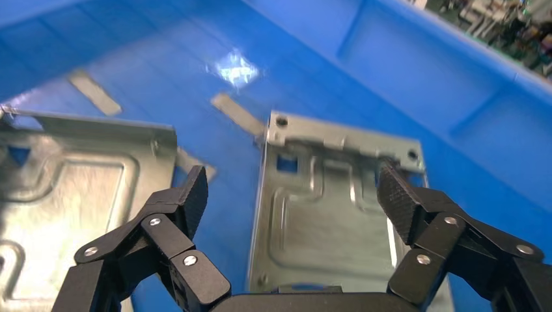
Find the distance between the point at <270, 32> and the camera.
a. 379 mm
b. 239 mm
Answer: a. 379 mm
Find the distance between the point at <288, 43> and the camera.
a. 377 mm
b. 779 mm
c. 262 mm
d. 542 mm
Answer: a. 377 mm
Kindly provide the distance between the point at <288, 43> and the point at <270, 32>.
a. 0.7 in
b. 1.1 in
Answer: b. 1.1 in
